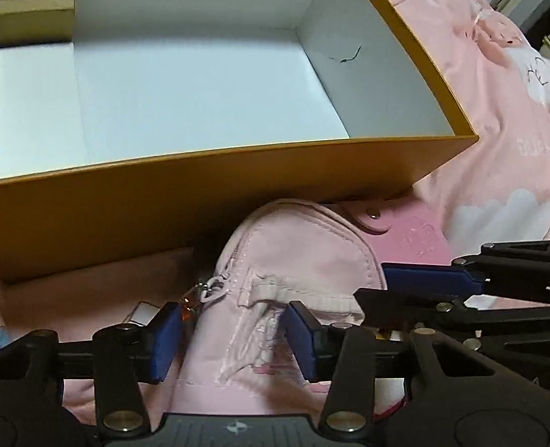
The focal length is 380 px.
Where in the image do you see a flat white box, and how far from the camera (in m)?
(33, 104), 0.191 m

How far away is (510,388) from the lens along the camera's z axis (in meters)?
0.061

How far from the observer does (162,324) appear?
0.112 metres

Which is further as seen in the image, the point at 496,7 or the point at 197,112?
the point at 496,7

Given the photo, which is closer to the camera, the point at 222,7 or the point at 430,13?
the point at 222,7

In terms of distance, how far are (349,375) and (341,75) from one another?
30.8 centimetres

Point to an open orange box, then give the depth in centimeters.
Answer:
[183,205], 15.9 centimeters

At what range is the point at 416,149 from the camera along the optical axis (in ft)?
0.662

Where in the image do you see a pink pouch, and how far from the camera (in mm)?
[285, 266], 163 mm

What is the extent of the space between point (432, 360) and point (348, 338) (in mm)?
26

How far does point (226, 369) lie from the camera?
0.135 metres

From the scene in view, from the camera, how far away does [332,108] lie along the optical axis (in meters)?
0.346

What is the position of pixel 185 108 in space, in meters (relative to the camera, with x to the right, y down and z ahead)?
(-0.067, -0.087, 0.273)

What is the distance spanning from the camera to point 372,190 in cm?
24.2

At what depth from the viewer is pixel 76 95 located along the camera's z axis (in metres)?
0.208

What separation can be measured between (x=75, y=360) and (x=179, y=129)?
21.0 centimetres

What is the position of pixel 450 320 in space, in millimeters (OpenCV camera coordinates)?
(68, 37, 132)

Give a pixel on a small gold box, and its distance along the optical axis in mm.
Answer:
[33,10], 182 mm

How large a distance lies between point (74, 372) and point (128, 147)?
0.617 ft

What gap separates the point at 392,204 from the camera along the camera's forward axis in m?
0.251

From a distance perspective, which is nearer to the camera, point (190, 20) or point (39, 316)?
point (39, 316)
